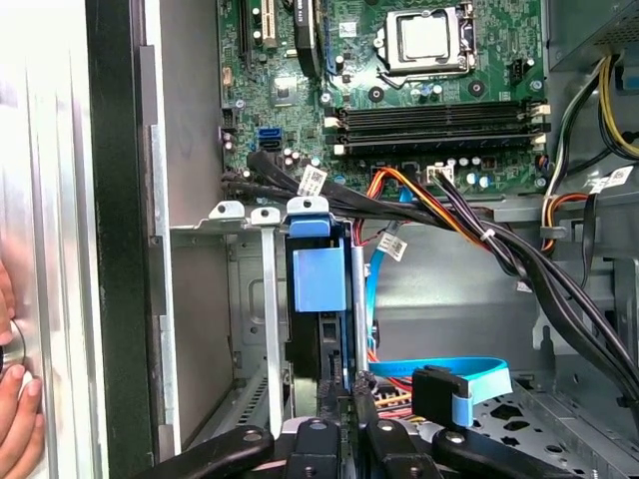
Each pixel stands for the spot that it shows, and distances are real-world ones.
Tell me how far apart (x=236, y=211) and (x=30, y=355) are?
302 millimetres

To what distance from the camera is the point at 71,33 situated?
33.3cm

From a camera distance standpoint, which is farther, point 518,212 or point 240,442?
point 518,212

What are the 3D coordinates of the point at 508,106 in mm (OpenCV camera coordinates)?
(138, -101, 287)

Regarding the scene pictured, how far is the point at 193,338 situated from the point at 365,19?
262 millimetres

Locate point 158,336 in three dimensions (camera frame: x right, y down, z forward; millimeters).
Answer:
(-65, 37, 157)

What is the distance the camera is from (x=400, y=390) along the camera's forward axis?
211 millimetres

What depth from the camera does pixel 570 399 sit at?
10.98 inches

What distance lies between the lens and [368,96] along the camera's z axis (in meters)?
0.299

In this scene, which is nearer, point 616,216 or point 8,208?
point 616,216

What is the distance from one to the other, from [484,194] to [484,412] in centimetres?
15.6

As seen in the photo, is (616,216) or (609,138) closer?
(616,216)

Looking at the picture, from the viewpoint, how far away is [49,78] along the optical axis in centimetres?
33.6

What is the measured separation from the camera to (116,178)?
0.152 m

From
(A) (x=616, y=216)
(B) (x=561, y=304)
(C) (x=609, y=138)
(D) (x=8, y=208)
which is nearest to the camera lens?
(B) (x=561, y=304)

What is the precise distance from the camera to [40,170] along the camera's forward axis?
0.338 m

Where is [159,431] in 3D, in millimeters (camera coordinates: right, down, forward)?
(-65, 75, 157)

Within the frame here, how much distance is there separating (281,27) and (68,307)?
0.293 metres

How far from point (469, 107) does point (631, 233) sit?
136mm

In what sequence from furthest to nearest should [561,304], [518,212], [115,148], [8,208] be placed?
[8,208] → [518,212] → [561,304] → [115,148]

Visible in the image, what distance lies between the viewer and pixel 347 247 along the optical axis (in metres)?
0.176

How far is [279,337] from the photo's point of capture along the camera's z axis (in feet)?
0.557

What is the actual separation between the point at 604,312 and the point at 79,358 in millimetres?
428
